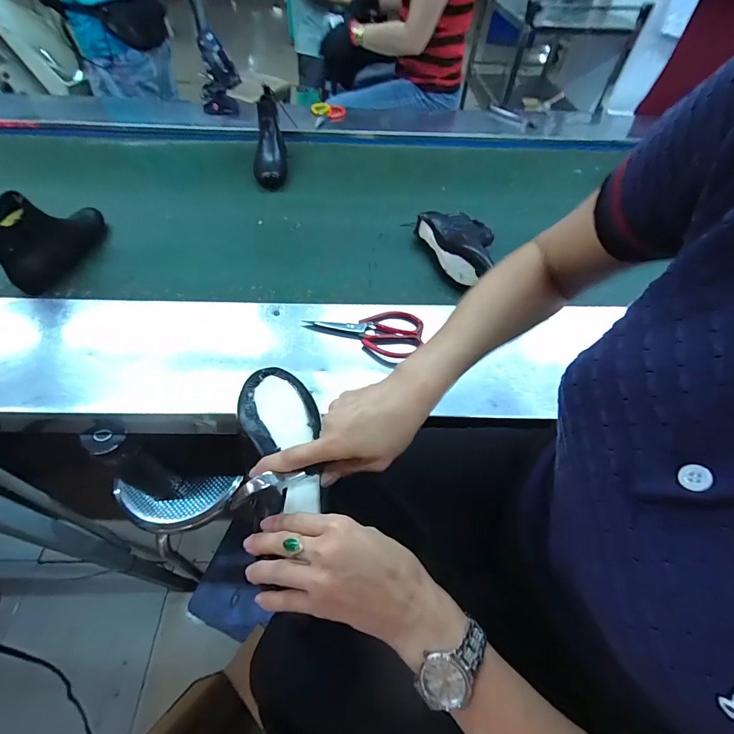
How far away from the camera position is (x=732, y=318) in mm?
176

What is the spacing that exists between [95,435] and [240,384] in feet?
0.758

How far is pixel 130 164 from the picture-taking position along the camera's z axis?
3.090ft

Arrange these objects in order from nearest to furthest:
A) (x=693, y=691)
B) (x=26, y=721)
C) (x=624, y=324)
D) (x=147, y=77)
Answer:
(x=693, y=691), (x=624, y=324), (x=26, y=721), (x=147, y=77)

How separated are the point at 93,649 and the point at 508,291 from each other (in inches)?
51.31

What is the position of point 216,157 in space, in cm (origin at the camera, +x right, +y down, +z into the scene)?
(-44.2, -61.1, 102.6)

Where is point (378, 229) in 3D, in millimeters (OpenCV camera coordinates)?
(24, -322, 841)

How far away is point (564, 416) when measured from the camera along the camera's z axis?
0.817 feet

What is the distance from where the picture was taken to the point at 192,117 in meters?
1.115

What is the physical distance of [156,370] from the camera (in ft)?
1.806

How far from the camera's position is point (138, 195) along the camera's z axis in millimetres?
856

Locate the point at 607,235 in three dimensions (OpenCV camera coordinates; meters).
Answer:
(0.178, -0.098, 0.275)

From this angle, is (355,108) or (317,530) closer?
(317,530)

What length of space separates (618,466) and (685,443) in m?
0.033

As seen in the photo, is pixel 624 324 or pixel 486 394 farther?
pixel 486 394

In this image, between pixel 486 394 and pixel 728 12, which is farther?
pixel 728 12

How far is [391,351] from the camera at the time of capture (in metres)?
0.591

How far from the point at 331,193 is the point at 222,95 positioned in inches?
21.83

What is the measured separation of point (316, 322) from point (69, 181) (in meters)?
0.830

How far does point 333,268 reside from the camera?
764mm

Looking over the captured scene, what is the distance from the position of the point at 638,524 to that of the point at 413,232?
0.740m

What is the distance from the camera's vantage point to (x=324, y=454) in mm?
305

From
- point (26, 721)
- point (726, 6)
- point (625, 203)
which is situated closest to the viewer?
point (625, 203)
